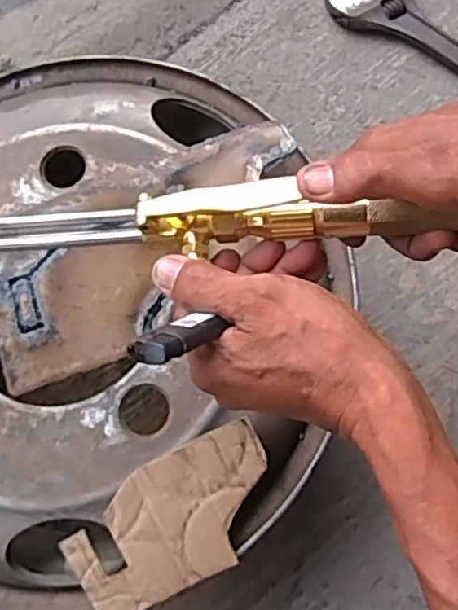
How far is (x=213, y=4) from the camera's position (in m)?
0.722

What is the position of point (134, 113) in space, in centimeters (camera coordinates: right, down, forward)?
(-7.6, -15.7, 50.2)

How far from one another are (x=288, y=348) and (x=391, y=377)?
4.8cm

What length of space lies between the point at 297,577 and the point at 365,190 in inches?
18.25

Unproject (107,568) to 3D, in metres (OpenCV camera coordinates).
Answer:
(-0.077, 0.172, 0.459)

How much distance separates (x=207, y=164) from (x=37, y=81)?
0.198 meters

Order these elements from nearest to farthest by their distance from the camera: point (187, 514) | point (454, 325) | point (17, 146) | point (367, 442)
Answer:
point (367, 442) → point (187, 514) → point (17, 146) → point (454, 325)

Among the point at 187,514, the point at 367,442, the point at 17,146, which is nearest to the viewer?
the point at 367,442

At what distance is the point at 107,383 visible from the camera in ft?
1.523

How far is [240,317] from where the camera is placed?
0.974 ft

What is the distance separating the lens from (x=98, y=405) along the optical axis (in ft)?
1.520

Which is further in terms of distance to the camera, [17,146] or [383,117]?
[383,117]

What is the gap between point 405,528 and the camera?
0.270 m

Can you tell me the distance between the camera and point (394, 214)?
0.319 metres

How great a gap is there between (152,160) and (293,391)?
0.835 ft

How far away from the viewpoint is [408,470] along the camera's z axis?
0.270 m

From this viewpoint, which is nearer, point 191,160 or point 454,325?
point 191,160

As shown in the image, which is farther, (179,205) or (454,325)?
(454,325)

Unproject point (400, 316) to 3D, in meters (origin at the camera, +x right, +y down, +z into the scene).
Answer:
(0.184, 0.011, 0.650)

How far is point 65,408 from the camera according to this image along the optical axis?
1.533 feet

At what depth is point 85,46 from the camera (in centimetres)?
71.6

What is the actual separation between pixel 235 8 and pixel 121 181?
375mm

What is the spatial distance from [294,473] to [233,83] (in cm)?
45.3
